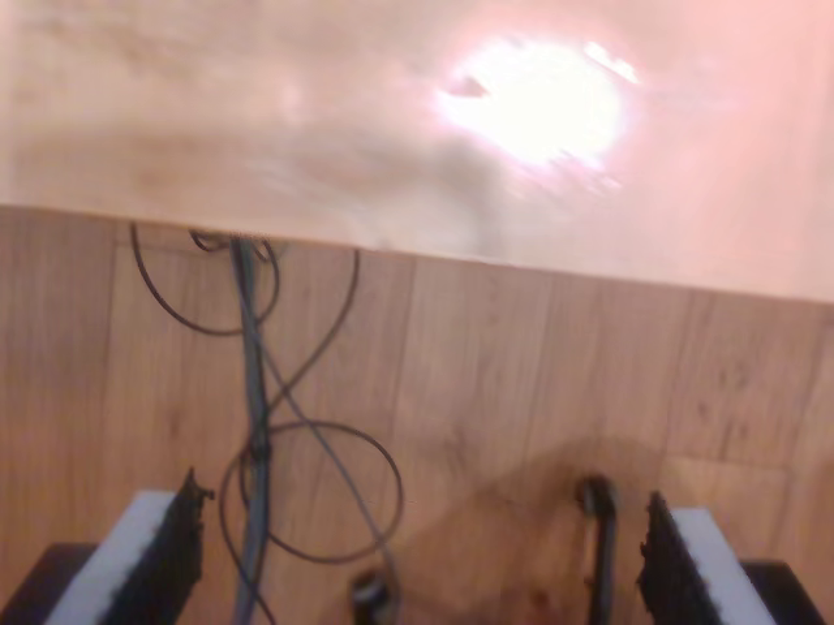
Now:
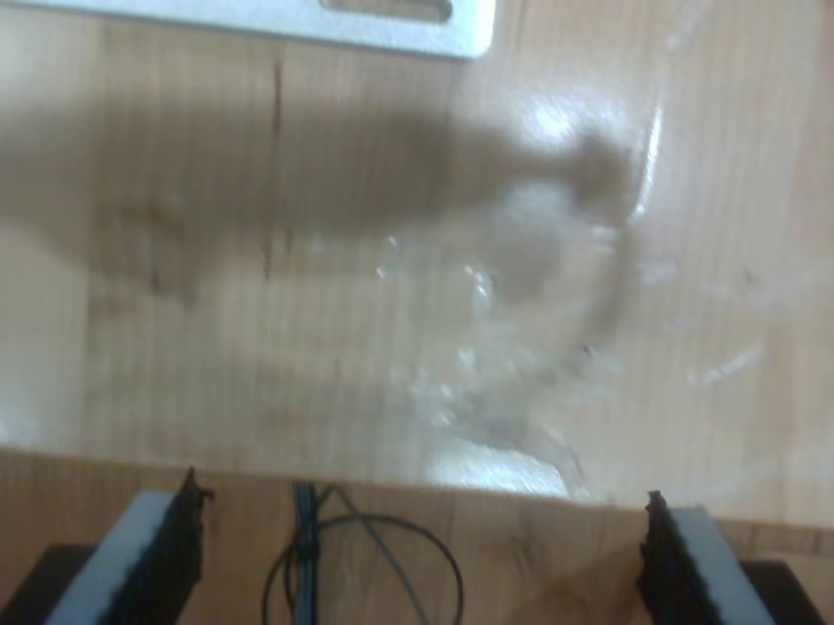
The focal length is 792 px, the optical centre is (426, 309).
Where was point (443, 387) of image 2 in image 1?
[277, 164]
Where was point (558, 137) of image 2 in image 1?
out of view
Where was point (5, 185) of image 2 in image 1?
out of view
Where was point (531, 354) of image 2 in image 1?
[337, 143]
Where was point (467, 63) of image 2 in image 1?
out of view
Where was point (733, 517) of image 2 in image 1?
[479, 262]
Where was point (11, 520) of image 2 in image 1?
out of view
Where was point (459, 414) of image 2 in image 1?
[289, 184]
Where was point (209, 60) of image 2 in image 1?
out of view
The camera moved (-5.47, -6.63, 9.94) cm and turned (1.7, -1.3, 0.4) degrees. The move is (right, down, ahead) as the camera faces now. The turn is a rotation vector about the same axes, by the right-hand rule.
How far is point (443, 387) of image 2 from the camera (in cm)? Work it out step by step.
Same point in image 1: (277, 164)
Lens distortion: small
With the camera's turn undone = (277, 164) rotated by (-1.7, 1.3, -0.4) degrees = (295, 190)
Shift in y = 190 - 387 = -197 px
Pixels from centre = 190 - 309 = -119 px
Depth = (focal length · move down - pixels from centre · move ahead) / shift = (792 · (-6.63) - (-119) · 9.94) / (-197) = (-5250.96 - (-1182.86)) / (-197) = -4068.1 / (-197) = 20.7 cm
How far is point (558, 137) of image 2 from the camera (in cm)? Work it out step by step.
Same point in image 1: out of view, so can't triangulate
Depth by eye ≈ 19.6 cm
